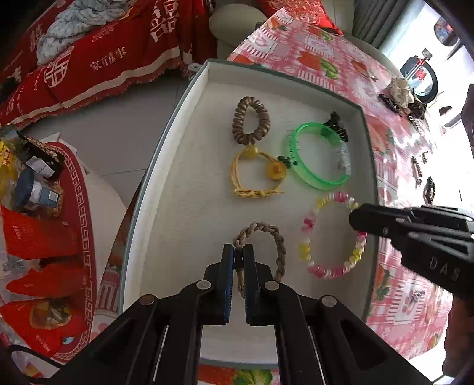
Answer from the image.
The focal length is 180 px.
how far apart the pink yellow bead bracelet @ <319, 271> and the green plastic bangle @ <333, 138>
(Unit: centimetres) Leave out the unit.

15.1

